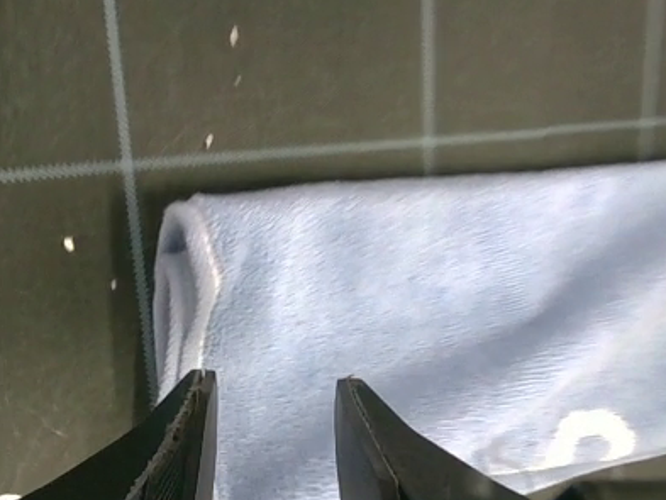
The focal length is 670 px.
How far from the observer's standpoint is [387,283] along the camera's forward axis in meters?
0.221

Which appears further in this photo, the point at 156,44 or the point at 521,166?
the point at 521,166

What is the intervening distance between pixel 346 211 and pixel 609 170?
0.385 ft

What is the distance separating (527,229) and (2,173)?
0.175 m

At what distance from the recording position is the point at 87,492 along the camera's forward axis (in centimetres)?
7.8

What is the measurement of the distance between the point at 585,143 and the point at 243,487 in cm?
18.6

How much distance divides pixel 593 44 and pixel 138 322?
0.200m

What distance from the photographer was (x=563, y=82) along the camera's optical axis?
263 millimetres

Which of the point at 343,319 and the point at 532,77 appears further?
the point at 532,77

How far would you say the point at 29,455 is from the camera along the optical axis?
0.187 m

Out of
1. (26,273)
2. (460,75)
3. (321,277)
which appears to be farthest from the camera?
(460,75)

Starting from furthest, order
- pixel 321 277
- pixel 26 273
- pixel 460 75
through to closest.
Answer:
pixel 460 75
pixel 321 277
pixel 26 273

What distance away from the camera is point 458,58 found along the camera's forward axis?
239mm

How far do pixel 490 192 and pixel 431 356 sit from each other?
0.061 metres

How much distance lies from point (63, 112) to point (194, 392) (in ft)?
0.316

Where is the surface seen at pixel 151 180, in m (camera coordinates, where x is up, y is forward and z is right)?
(0.020, 0.194, -0.053)

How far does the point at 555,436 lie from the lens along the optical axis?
0.858ft

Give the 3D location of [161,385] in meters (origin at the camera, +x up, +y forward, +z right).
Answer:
(-0.041, 0.195, -0.052)

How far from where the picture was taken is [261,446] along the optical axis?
206 millimetres

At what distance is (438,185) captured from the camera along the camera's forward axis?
229 millimetres

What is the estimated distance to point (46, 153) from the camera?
18.0 cm

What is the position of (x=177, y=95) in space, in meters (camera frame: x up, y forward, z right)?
(0.044, 0.195, -0.045)

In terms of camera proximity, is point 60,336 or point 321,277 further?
point 321,277
